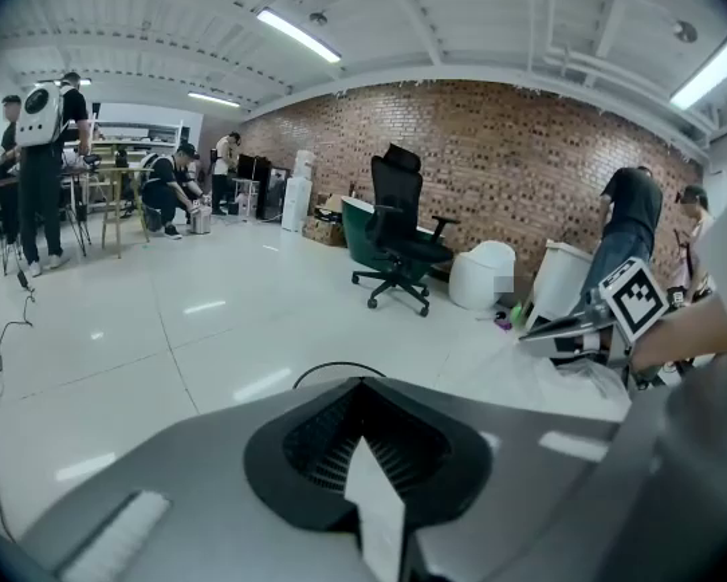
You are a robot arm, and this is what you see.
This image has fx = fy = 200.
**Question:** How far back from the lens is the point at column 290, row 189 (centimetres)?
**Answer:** 283.2 cm

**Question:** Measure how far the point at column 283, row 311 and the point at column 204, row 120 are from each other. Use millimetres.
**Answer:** 6743 mm

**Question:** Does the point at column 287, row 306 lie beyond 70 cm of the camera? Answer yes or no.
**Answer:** yes

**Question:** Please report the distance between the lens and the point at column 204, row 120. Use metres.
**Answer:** 3.624 m

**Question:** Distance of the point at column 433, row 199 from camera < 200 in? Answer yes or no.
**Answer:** yes

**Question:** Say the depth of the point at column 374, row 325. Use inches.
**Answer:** 44.2 in

